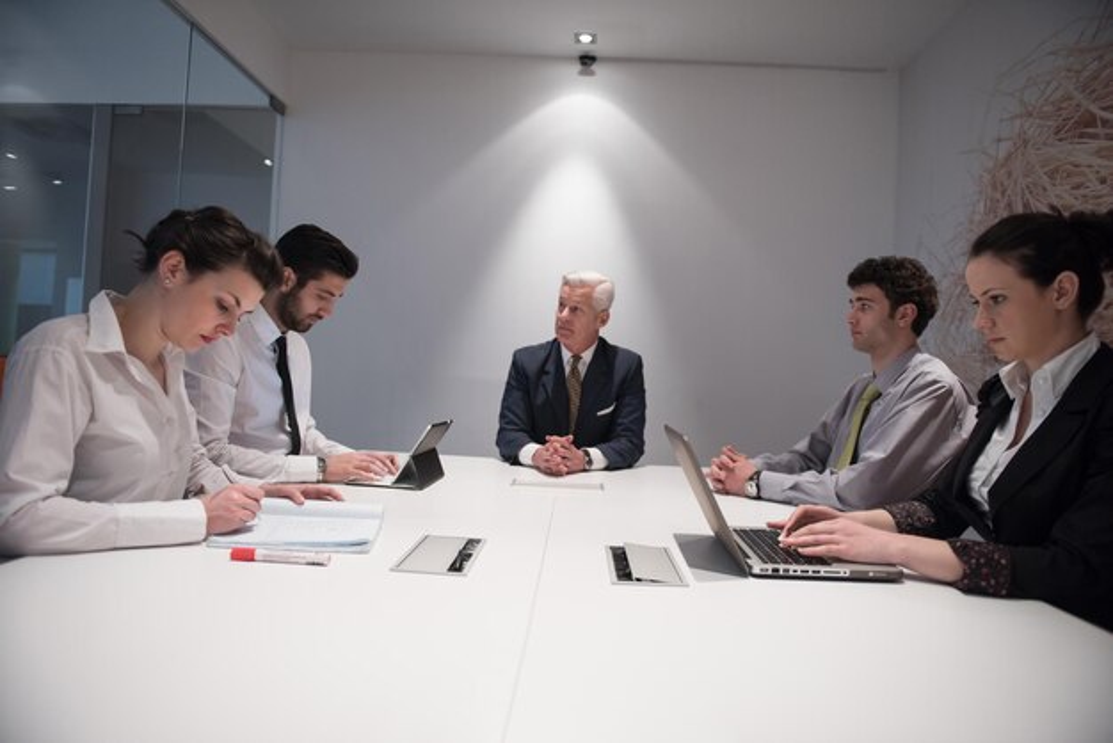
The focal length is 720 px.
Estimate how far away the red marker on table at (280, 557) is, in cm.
138.5
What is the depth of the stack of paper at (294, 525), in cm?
161.4
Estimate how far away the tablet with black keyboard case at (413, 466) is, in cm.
238.9
